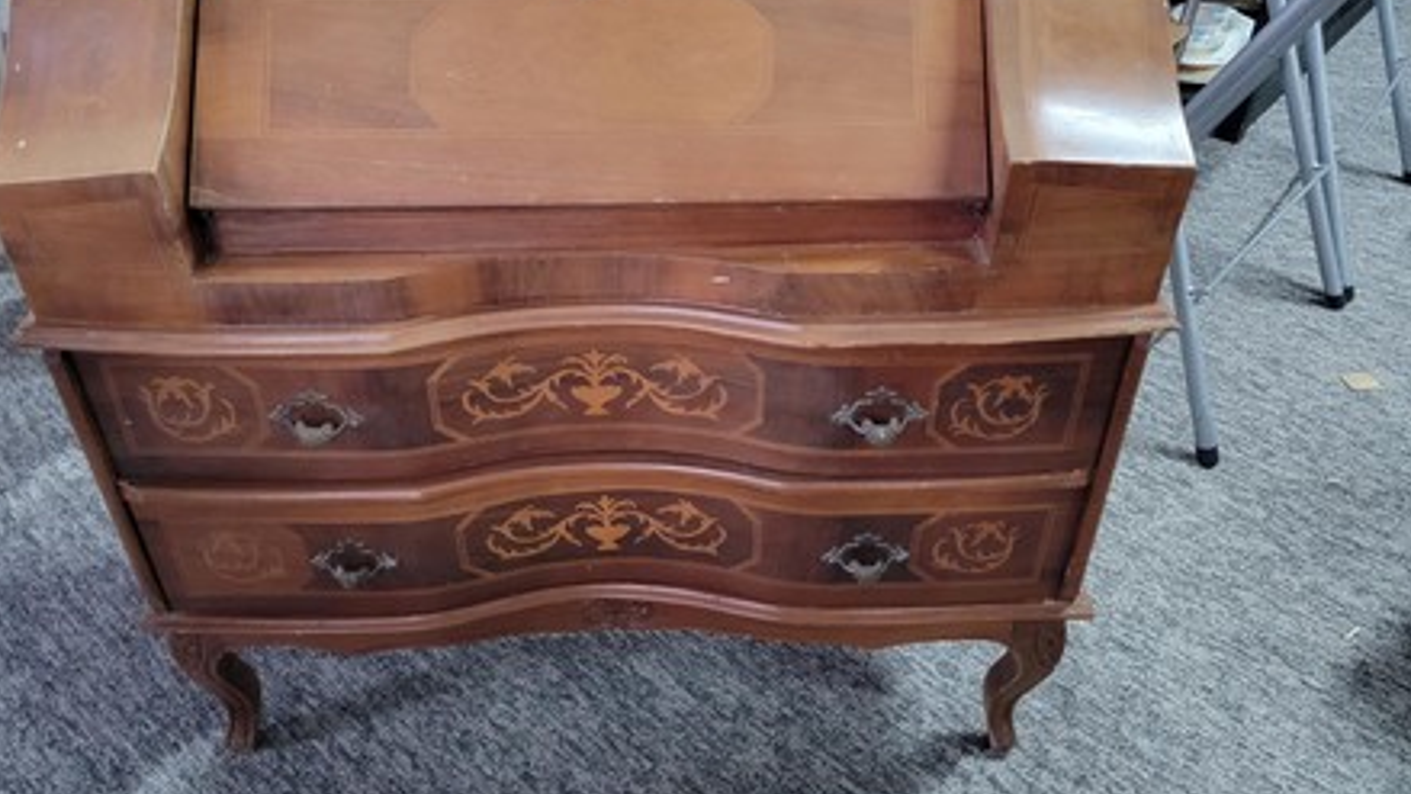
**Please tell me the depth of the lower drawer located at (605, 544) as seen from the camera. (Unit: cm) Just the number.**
143

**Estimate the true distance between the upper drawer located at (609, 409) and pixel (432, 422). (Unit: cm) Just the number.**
15

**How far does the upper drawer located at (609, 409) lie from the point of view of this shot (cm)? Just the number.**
132

